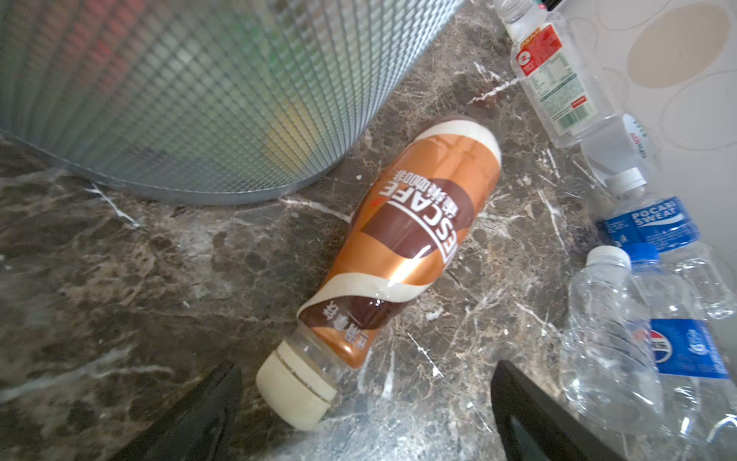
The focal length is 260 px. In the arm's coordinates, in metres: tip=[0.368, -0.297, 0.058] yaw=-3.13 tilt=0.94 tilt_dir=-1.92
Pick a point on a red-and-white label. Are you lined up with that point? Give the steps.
Red-and-white label: pixel (553, 75)
Spot straight below the gripper: (347, 375)
Gap right in the picture ≈ 0.235 m
Gap up in the picture ≈ 0.271 m
Picture right, in the arm's axes = (cos(yaw), sin(yaw)) = (cos(-3.13), sin(-3.13)) = (-1.000, -0.012)
Picture up, in the arm's axes = (-sin(yaw), cos(yaw)) = (0.012, -1.000)
Move = gap right × picture right + gap up × picture up = 0.235 × (-1.000, -0.012) + 0.271 × (0.012, -1.000) = (-0.232, -0.274) m
Target = tip + move = (0.368, -0.297) + (-0.232, -0.274) = (0.136, -0.571) m
Distance to move = √((-0.232)² + (-0.274)²) = 0.359 m
Lined up (within 0.02 m)? 0.359 ≥ 0.02, so no
